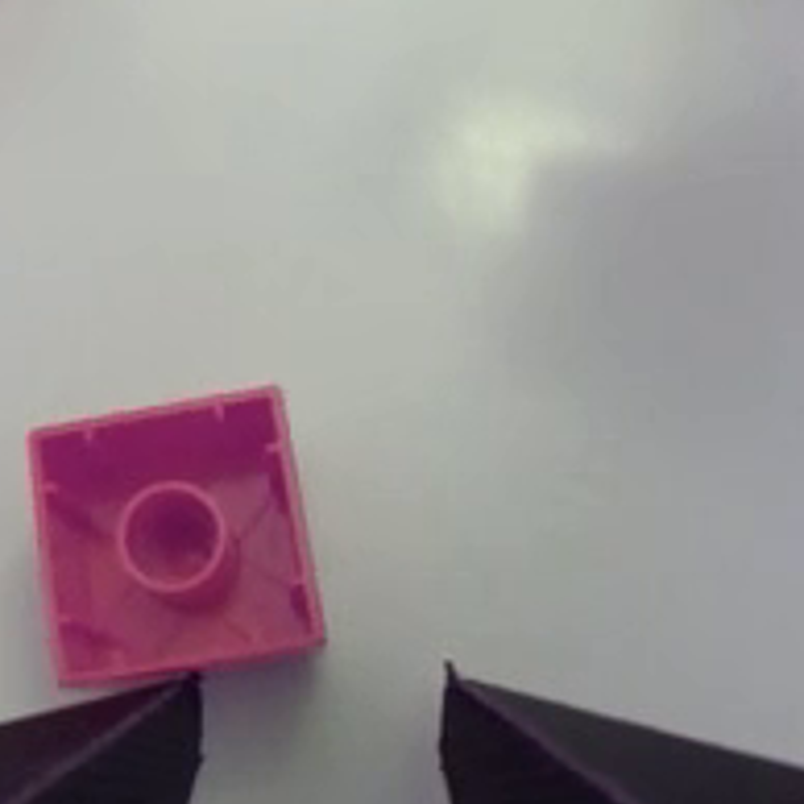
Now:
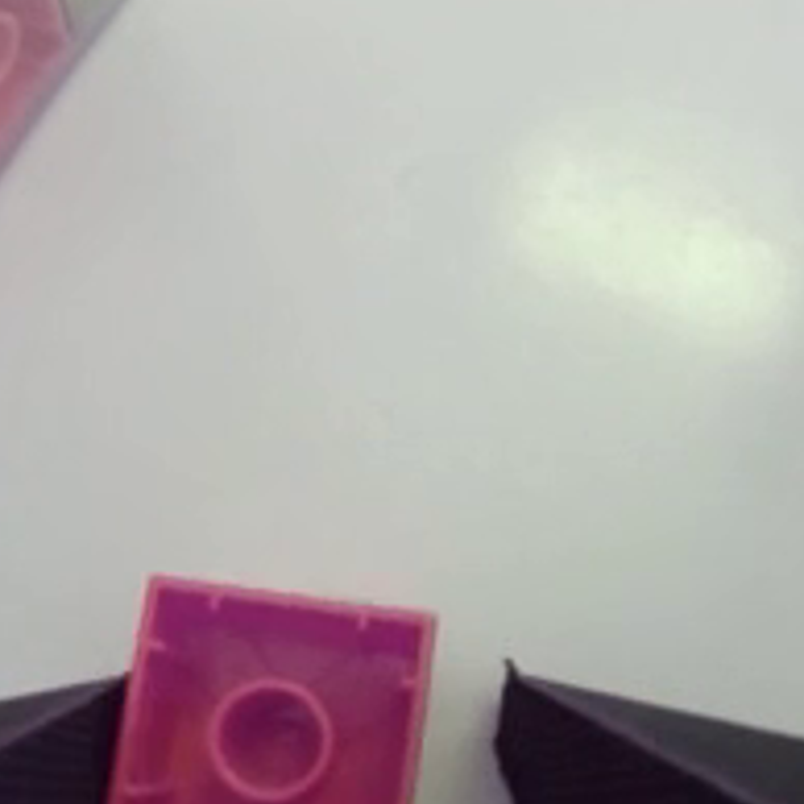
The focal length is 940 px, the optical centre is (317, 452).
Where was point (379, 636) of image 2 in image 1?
[242, 418]
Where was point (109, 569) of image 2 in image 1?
[22, 392]
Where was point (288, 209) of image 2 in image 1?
[195, 87]
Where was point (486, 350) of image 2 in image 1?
[366, 206]
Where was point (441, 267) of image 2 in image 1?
[329, 136]
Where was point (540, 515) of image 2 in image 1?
[410, 347]
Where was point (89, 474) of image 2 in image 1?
[8, 311]
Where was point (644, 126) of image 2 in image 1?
[523, 24]
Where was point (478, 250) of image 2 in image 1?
[363, 123]
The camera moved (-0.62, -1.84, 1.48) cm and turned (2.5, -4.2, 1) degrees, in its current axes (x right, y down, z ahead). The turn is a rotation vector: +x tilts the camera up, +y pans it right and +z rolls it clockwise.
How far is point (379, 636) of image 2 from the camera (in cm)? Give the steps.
Same point in image 1: (242, 418)
Lens distortion: small
Without the rotation = (242, 418) rotated by (-2.5, 4.2, -1) degrees = (311, 460)
Parallax in y = 460 - 636 = -176 px
Pixels from centre = 460 - 452 = 8 px
Depth = (focal length * move down - pixels from centre * move ahead) / parallax = (940 * (-1.84) - 8 * 1.48) / (-176) = (-1729.6 - 11.84) / (-176) = -1741.44 / (-176) = 9.9 cm
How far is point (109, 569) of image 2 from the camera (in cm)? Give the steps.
Same point in image 1: (22, 392)
Lens distortion: too large to triangulate
Depth ≈ 12.6 cm
